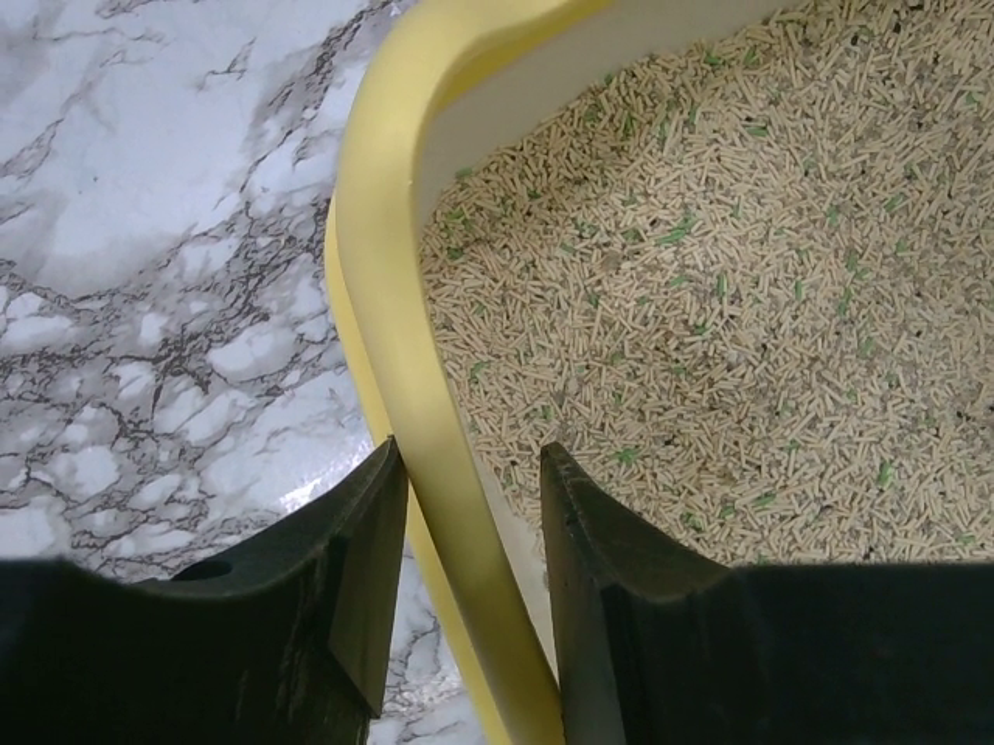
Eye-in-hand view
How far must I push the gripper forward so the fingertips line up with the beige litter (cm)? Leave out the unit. 9.7
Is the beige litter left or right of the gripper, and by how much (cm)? right by 9.0
